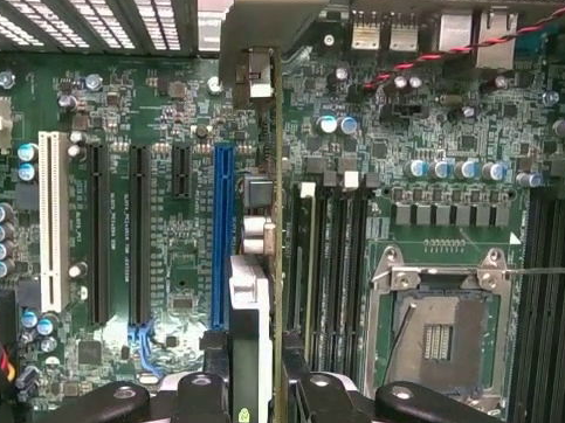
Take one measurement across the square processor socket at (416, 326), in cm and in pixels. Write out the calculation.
Real size ≈ 7.7 cm
Endpoints: (366, 325), (507, 330)
Apparent size = √((507 - 366)² + (330 - 325)²) = 141 px
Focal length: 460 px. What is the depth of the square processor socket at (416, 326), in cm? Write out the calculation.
Distance = focal length · real size / apparent size = 460 · 7.7 / 141 = 25.1 cm
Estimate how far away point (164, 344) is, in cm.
23.7
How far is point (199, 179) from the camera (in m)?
0.230
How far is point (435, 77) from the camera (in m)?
0.228
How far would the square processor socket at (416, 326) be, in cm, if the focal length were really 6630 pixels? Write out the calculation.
Distance = focal length · real size / apparent size = 6630 · 7.7 / 141 = 362.1 cm
